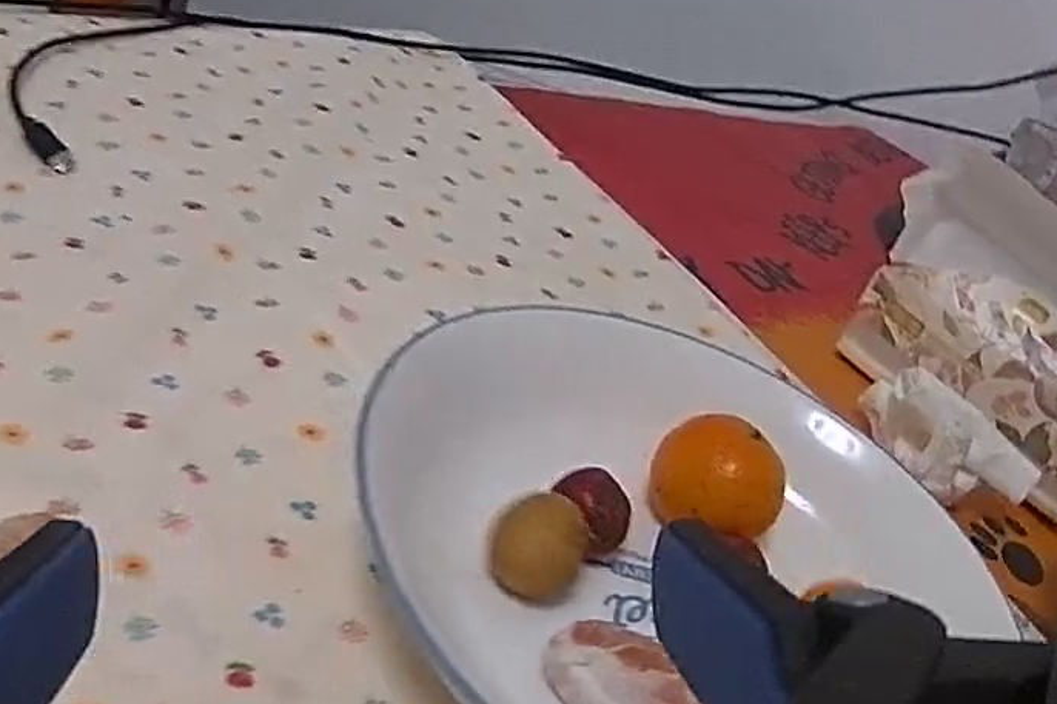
If the brown round fruit at (541,535) were picked up and set down at the small orange at (720,473), it would have traveled across the image to the right.
From the camera's view, relative to the white plate at (489,404), the small orange at (720,473) is on the right.
